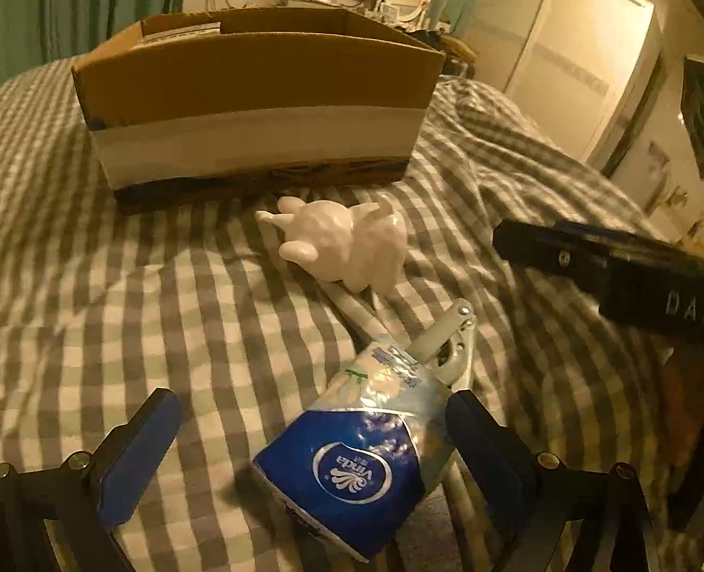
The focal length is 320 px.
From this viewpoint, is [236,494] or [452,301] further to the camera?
[452,301]

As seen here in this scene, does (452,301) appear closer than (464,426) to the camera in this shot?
No

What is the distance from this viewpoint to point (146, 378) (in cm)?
10.1

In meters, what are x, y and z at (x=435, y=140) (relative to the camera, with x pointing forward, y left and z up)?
(0.277, -0.081, 0.136)

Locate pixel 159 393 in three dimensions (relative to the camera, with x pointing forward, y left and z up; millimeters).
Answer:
(85, 60, -34)

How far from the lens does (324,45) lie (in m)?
0.135

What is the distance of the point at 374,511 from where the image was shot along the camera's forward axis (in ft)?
0.268

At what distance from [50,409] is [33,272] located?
0.104 m

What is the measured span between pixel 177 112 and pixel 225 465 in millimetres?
167

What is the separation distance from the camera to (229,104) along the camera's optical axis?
0.143 metres

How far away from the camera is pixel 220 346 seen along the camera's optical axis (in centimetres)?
12.7

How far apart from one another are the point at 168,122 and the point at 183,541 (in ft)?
0.622

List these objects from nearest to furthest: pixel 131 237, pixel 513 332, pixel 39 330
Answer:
pixel 39 330
pixel 131 237
pixel 513 332

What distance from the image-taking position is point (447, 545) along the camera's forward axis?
0.331ft

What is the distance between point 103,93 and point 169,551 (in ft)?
0.662

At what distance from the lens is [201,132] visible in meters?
0.150

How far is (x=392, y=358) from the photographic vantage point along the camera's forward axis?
0.121 m

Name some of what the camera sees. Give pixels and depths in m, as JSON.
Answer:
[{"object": "white figurine", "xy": [346, 245], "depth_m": 0.161}, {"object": "cardboard box", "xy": [257, 98], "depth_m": 0.147}, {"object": "bed", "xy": [36, 266], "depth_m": 0.121}, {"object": "grey clip", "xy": [446, 345], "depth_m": 0.158}, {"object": "tissue pack", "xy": [357, 456], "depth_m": 0.091}]
